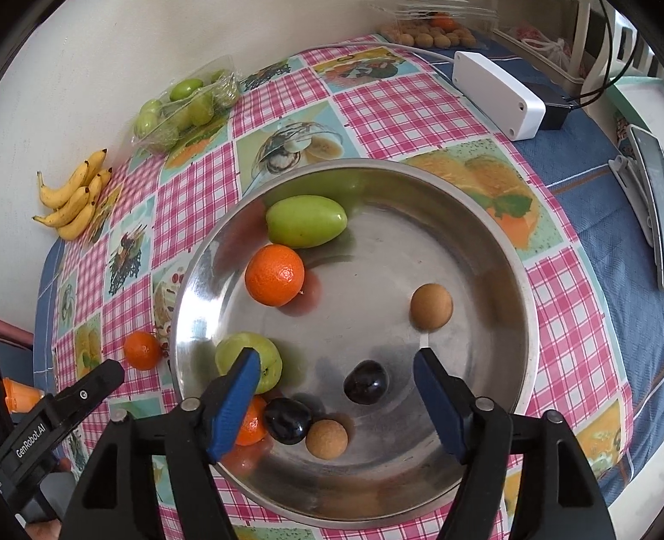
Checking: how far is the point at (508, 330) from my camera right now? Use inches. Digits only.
4.8

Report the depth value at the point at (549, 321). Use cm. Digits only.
13.0

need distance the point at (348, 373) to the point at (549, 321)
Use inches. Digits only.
5.6

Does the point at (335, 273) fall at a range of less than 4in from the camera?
no

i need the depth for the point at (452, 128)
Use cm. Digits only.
20.4

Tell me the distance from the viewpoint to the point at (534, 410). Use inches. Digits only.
4.5

